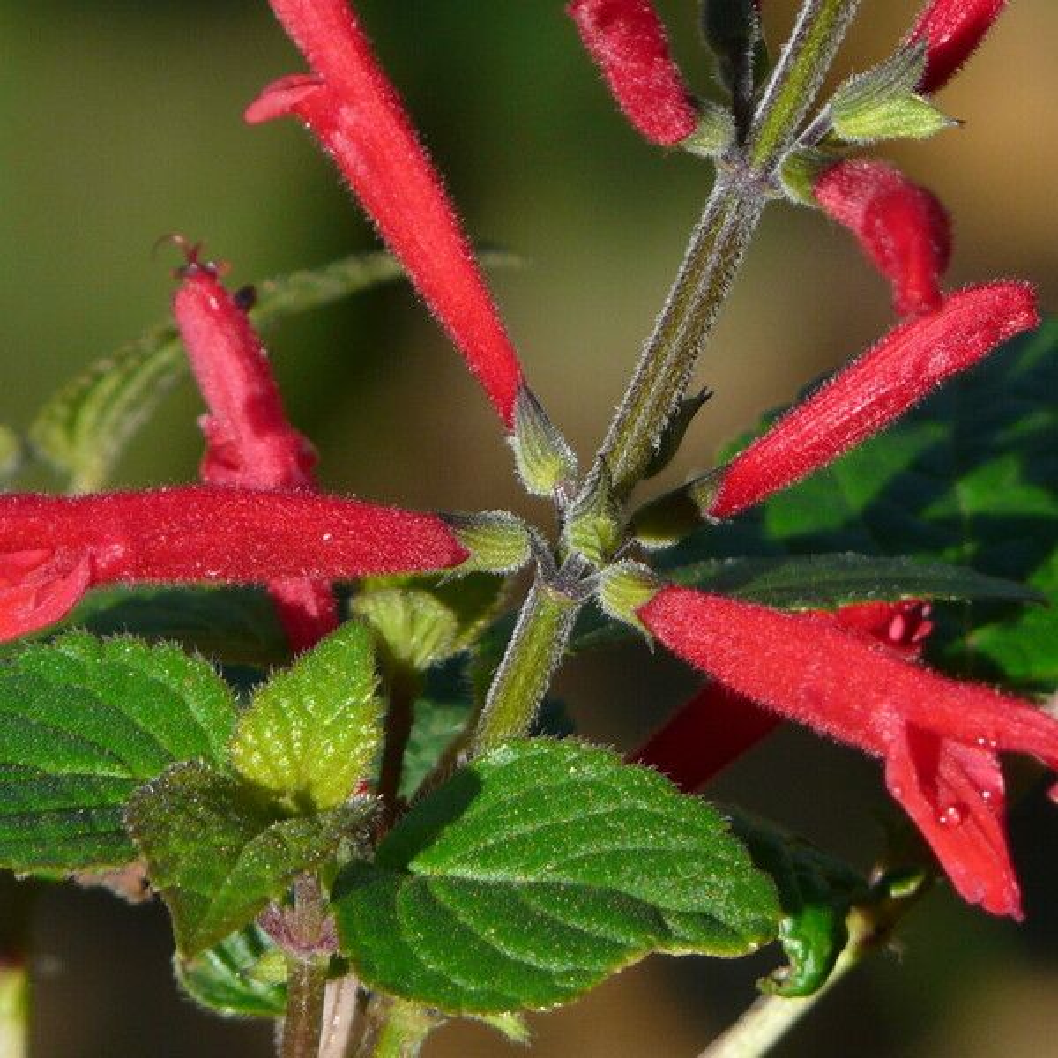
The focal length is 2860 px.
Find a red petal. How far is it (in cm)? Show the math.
Pixel: (956, 813)
Endpoints: (900, 722), (1018, 919)
Span in the image = √((1018 - 900)² + (919 - 722)²) = 230 px
Physical span ≈ 1.5 cm
Distance = focal length · physical span / span in the image = 2860 · 1.5 / 230 = 18.7 cm
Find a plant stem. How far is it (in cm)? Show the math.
Pixel: (683, 327)
Endpoints: (616, 492), (746, 178)
Span in the image = √((746 - 616)² + (492 - 178)²) = 340 px
Physical span ≈ 2.2 cm
Distance = focal length · physical span / span in the image = 2860 · 2.2 / 340 = 18.5 cm
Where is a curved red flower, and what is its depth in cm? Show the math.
Pixel: (877, 392)
Endpoints: (707, 508), (1028, 286)
Span in the image = √((1028 - 707)² + (508 - 286)²) = 390 px
Physical span ≈ 2.6 cm
Distance = focal length · physical span / span in the image = 2860 · 2.6 / 390 = 19.1 cm
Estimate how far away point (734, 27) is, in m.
0.186
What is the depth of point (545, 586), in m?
0.186
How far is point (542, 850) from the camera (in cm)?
17.5
